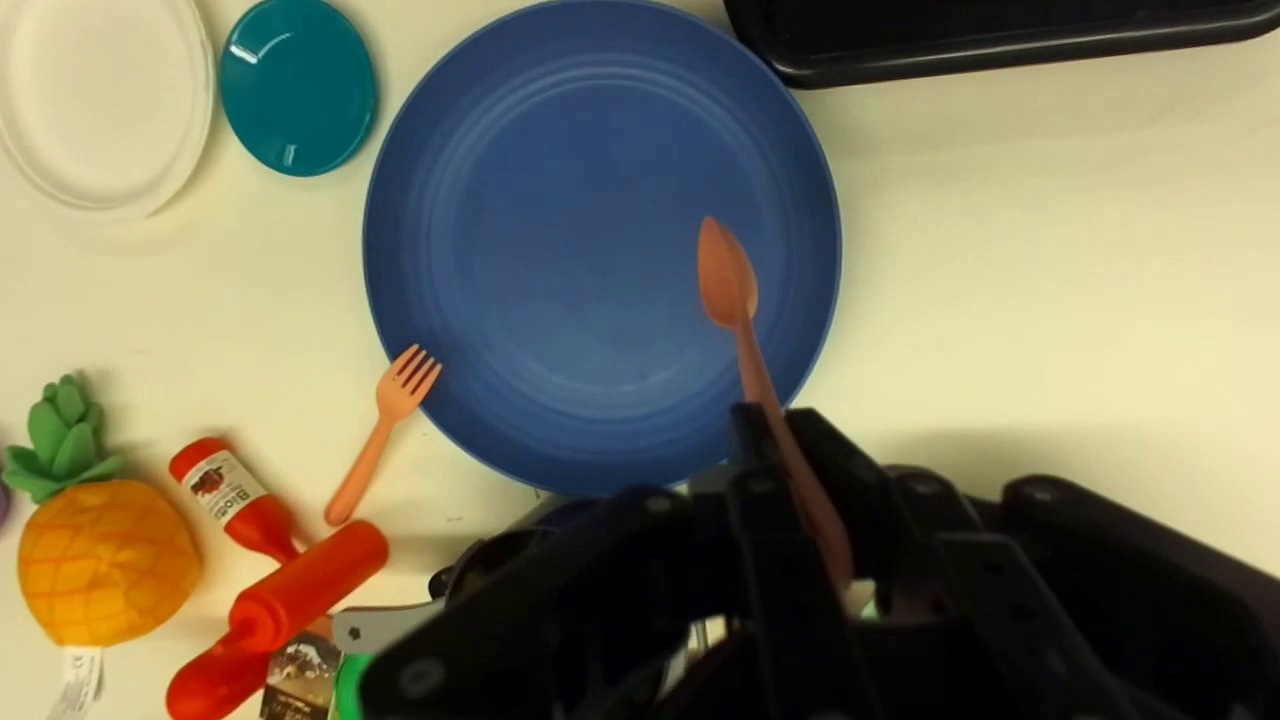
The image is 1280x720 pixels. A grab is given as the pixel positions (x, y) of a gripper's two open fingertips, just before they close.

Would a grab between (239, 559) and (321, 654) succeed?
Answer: Yes

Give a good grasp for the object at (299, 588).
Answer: [[256, 558], [316, 645]]

